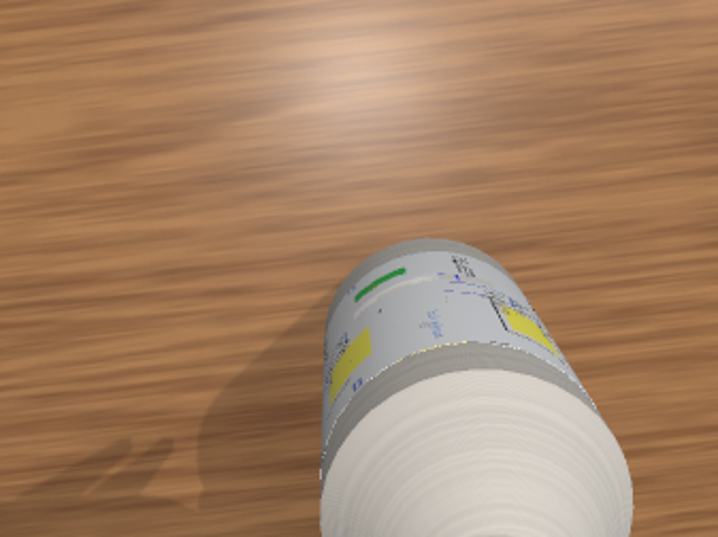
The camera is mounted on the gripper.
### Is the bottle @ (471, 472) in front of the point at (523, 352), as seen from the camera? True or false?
true

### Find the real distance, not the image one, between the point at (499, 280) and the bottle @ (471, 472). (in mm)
About 91 mm apart.

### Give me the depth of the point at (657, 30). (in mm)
Somewhere near 258 mm.

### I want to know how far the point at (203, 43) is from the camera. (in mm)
256 mm from the camera.

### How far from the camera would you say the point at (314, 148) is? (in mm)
266 mm from the camera.

